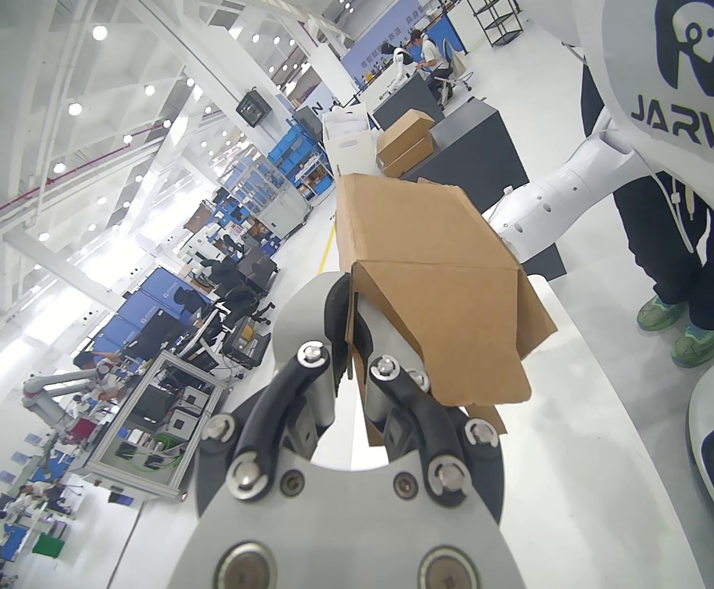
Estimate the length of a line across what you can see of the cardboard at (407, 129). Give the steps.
Physical size ~ 23.2 cm
Edges: (377, 154), (427, 115)
Size in pixels = sqrt((427 - 377)**2 + (154 - 115)**2) = 63 px
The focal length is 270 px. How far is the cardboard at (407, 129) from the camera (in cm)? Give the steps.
Depth = focal length * physical size / size in pixels = 270 * 23.2 / 63 = 99.4 cm
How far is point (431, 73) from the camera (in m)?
3.91
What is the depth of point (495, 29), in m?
4.65
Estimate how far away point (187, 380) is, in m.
3.05
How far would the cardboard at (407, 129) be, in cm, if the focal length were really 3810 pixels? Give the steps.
Depth = focal length * physical size / size in pixels = 3810 * 23.2 / 63 = 1403.0 cm
